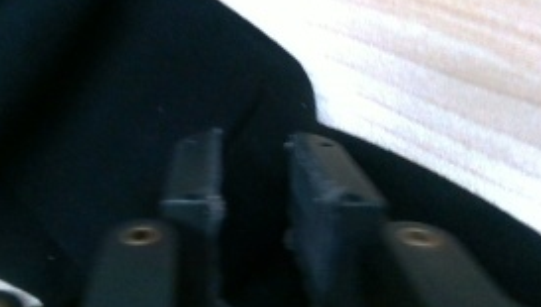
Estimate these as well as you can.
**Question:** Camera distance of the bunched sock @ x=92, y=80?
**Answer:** about 4.9 inches

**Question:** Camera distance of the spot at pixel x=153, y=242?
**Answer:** about 2.6 inches

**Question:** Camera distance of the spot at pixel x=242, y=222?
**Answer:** about 3.9 inches

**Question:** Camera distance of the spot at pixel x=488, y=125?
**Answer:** about 4.9 inches

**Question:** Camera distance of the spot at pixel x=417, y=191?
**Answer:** about 3.9 inches

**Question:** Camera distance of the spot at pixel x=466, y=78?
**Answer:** about 5.1 inches

